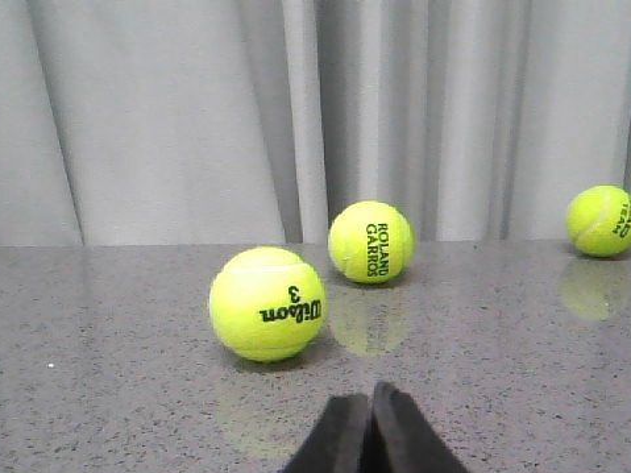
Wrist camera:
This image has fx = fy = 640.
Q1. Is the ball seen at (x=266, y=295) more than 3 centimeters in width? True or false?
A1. true

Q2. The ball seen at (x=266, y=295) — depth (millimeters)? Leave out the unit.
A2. 353

